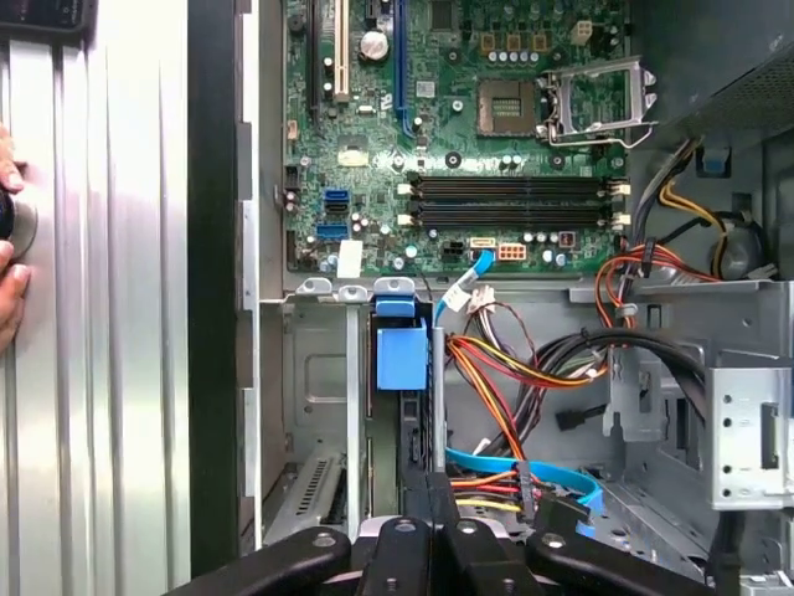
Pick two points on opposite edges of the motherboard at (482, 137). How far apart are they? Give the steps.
Real span ≈ 22.1 cm
Edge pixels: (286, 136), (597, 138)
Apparent span = √((597 − 286)² + (138 − 136)²) = 311 px
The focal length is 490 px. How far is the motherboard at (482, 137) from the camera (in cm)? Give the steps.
Distance from the camera = focal length × real span ÷ apparent span = 490 × 22.1 ÷ 311 = 34.8 cm
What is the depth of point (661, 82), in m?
0.319
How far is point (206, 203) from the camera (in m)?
0.193
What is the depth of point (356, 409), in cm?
21.3
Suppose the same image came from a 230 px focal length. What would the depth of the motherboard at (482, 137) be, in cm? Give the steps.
Distance from the camera = focal length × real span ÷ apparent span = 230 × 22.1 ÷ 311 = 16.3 cm
